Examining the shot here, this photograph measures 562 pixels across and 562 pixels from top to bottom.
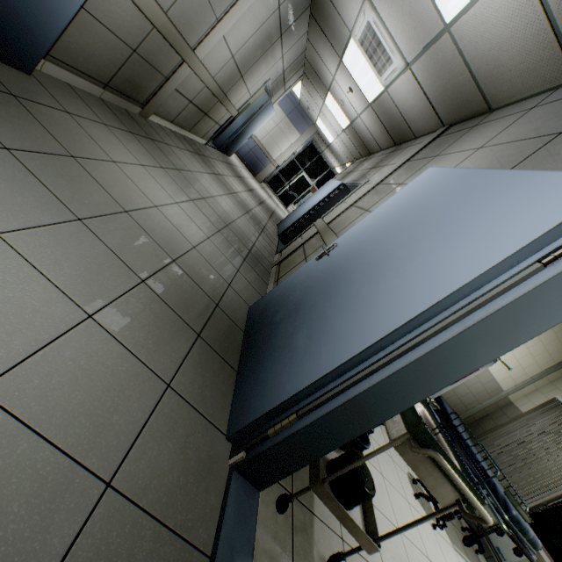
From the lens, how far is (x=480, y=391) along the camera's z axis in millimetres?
5430

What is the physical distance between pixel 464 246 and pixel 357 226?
3.81 feet

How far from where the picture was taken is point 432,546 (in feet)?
9.32

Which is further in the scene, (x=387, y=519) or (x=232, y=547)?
(x=387, y=519)

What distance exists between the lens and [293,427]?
1.33 metres

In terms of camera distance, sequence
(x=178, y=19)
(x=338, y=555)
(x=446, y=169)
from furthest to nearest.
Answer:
(x=178, y=19), (x=446, y=169), (x=338, y=555)

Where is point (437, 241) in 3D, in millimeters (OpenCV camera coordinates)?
(830, -207, 1487)

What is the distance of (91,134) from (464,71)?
12.7 feet

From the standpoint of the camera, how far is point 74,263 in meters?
1.43

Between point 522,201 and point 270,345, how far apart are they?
1.55 m

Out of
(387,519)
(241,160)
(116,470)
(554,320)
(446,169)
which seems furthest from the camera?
(241,160)

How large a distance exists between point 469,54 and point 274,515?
430 cm

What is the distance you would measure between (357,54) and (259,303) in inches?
191

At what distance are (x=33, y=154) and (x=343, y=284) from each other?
6.78ft

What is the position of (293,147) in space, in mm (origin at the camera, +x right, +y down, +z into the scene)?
(544, -5726, 12016)

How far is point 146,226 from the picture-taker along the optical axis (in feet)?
7.38

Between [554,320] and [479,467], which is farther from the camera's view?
[479,467]

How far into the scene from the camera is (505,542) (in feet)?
13.2

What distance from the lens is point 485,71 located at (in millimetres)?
2863

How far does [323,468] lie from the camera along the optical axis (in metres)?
1.63

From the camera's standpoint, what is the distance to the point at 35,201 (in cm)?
148

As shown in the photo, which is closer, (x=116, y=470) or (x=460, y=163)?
(x=116, y=470)

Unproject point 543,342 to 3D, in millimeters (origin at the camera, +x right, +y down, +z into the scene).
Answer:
(4716, 1094, 5039)
